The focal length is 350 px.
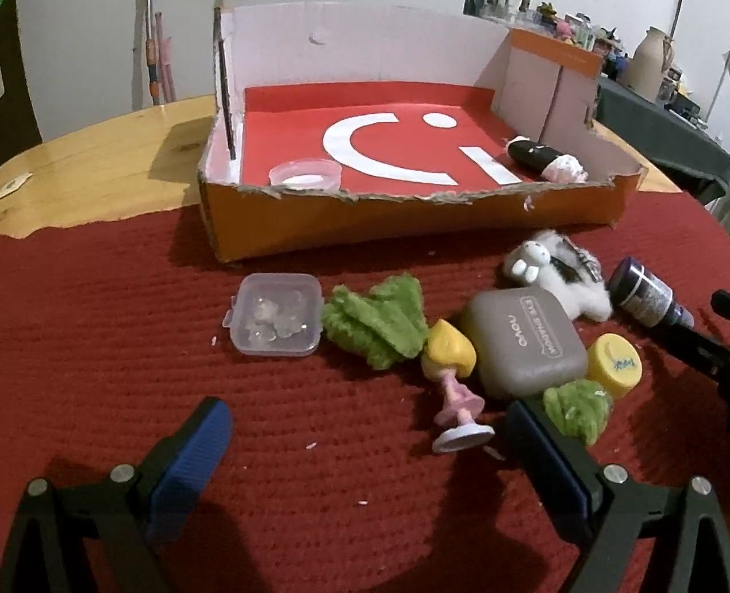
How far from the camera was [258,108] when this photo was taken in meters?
0.255

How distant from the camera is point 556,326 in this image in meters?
0.117

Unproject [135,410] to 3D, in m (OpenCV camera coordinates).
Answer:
(-0.081, 0.040, 0.101)

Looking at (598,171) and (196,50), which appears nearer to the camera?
(598,171)

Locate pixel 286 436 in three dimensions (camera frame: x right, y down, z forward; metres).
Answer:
(-0.025, 0.044, 0.103)

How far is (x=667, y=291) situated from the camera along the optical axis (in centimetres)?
12.4

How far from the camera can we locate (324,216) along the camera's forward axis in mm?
129

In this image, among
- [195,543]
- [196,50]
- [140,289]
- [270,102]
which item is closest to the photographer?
[195,543]

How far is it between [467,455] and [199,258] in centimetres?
13.7

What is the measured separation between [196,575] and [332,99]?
318 mm

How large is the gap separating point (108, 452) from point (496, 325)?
0.144 metres

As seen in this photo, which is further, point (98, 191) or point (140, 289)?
point (98, 191)

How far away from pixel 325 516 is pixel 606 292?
6.02 inches

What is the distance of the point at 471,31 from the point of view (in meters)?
0.242

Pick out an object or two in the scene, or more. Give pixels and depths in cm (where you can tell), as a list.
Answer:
- orange cardboard box (396, 224): 14.3 cm
- dark tube (543, 160): 20.3 cm
- clear plastic case (276, 314)
- grey eyeshadow case (523, 342): 11.2 cm
- red mat (80, 362): 10.8 cm
- small clear dish (304, 174)

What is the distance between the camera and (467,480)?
0.096m

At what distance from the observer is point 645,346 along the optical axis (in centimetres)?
13.4

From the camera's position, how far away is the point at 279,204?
0.398 feet
